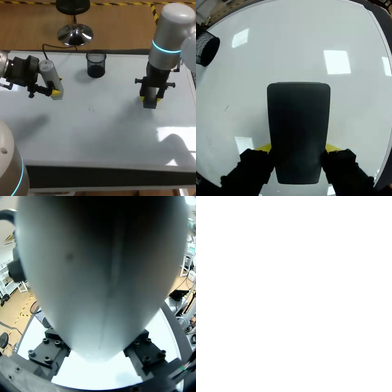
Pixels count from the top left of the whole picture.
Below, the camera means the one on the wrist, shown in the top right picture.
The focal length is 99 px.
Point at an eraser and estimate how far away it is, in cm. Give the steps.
Location: (299, 125)
Opposite edges: (270, 133), (327, 133)
Size in pixels = 327 - 270 = 57 px
Real size ≈ 4.9 cm
Distance = focal length * real size / size in pixels = 99 * 4.9 / 57 = 8.5 cm
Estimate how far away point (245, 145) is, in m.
0.157
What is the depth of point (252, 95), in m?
0.148
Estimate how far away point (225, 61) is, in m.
0.148
